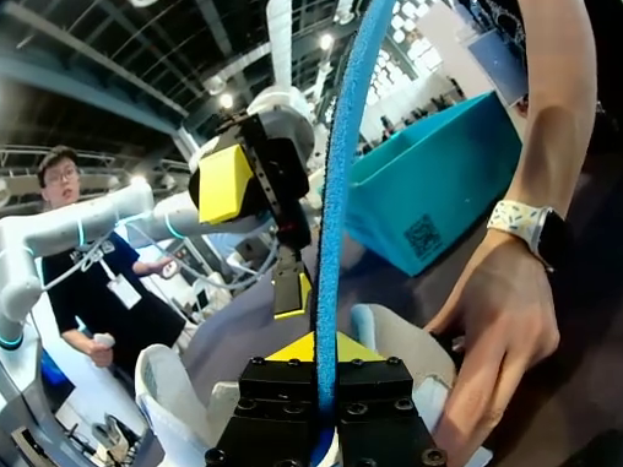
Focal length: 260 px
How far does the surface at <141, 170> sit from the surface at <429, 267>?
815.5 centimeters
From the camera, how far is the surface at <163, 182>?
713.0 centimeters
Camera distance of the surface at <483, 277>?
13.8 centimeters
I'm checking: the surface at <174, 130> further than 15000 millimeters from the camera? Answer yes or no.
No
